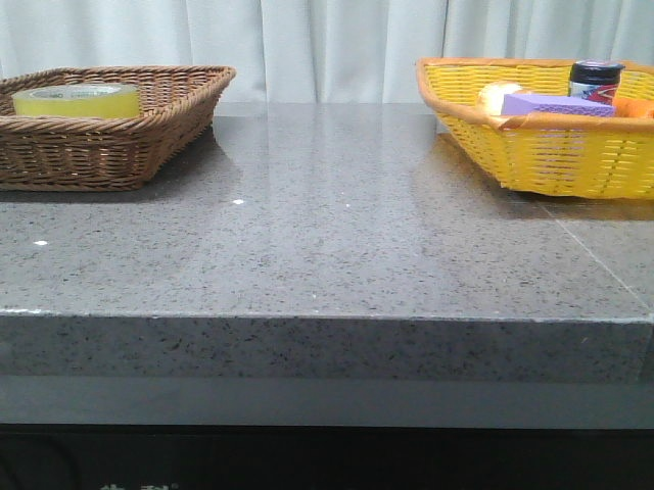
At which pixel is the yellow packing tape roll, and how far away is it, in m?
(73, 100), 0.527 m
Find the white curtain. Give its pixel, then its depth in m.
(277, 51), 0.798 m
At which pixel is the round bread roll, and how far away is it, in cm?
(491, 98), 58.7 cm
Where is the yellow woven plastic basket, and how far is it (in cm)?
(580, 156), 34.1 cm
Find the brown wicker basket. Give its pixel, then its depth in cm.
(38, 153), 38.1 cm
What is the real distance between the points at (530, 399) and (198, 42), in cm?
73.1
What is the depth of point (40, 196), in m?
0.41
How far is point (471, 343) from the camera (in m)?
0.26
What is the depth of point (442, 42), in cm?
79.3
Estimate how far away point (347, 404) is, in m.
0.30
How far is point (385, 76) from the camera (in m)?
0.83
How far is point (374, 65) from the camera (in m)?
0.83
